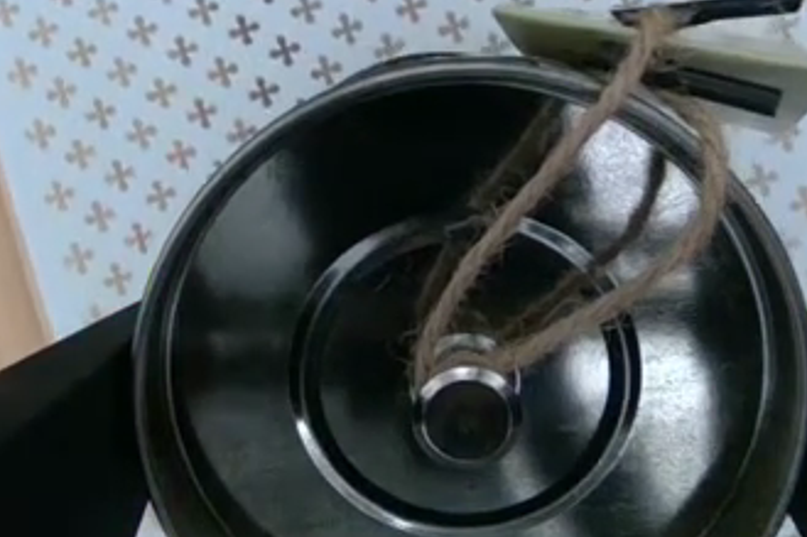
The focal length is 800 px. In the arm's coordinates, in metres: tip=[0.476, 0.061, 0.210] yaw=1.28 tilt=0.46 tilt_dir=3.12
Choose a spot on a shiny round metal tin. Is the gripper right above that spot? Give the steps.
Shiny round metal tin: at (469, 342)
Going straight down, the gripper lands at: (462, 340)
Error right in the picture ≈ 0.002 m
Error up in the picture ≈ 0.002 m
Picture right, in the arm's axes = (cos(yaw), sin(yaw)) = (cos(1.28), sin(1.28)) = (0.287, 0.958)
Picture up, in the arm's axes = (-sin(yaw), cos(yaw)) = (-0.958, 0.287)
Move = error right × picture right + error up × picture up = 0.002 × (0.287, 0.958) + 0.002 × (-0.958, 0.287) = (-0.001, 0.002) m
Target = tip + move = (0.476, 0.061) + (-0.001, 0.002) = (0.475, 0.063) m
Distance to move = √((-0.001)² + 0.002²) = 0.002 m
Lined up (within 0.02 m)? 0.002 < 0.02, so yes
